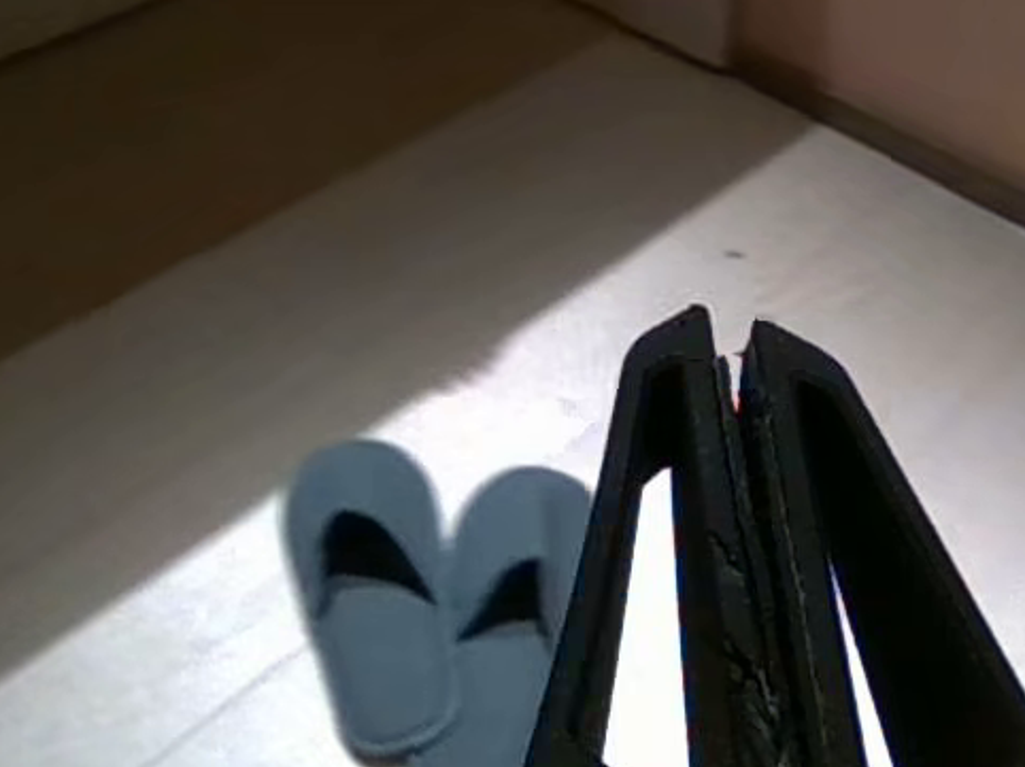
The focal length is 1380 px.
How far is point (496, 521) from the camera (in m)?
0.996
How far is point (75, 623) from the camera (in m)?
0.933
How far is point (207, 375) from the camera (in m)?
1.110
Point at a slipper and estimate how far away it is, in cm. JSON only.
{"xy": [358, 493], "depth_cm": 101.0}
